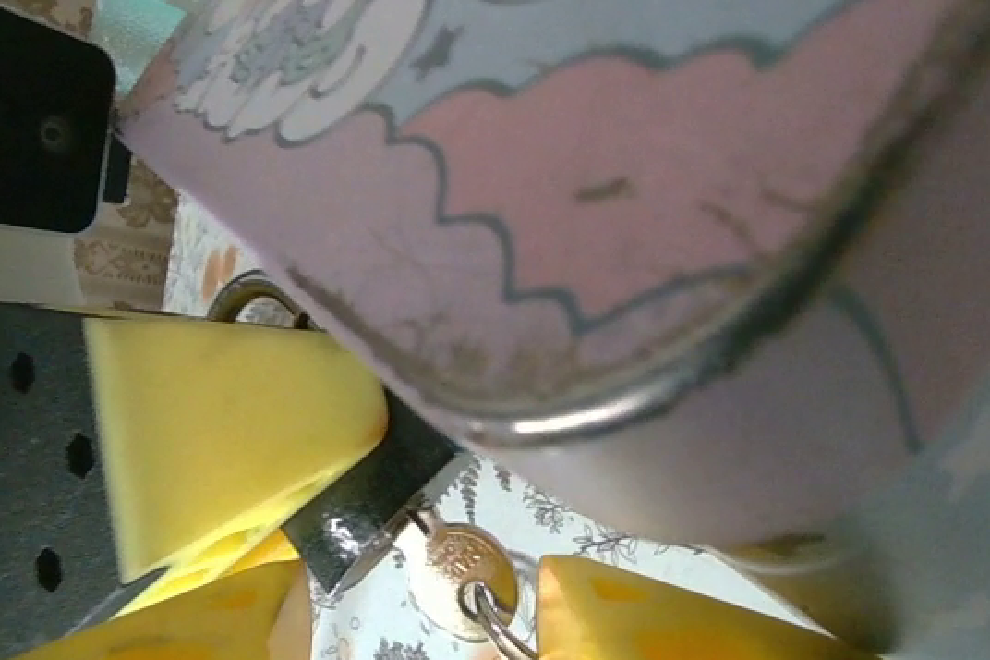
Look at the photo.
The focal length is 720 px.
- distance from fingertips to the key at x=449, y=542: 1.1 cm
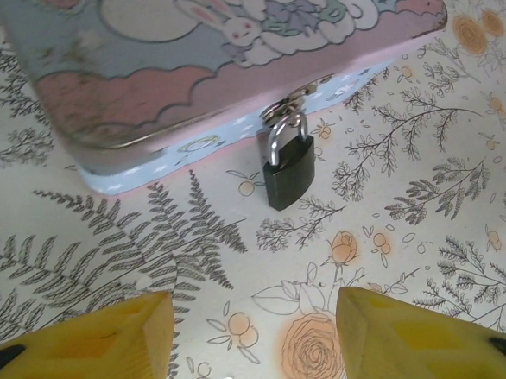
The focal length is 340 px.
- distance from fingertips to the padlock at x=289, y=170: 8.0 cm
